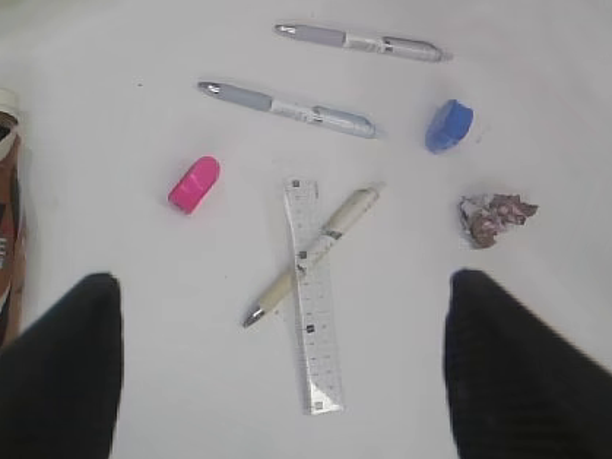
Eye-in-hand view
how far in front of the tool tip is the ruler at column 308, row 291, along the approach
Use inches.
12.7

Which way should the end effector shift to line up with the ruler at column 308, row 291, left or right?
right

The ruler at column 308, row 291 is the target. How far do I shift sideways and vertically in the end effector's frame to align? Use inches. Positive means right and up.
(0.8, -8.2)

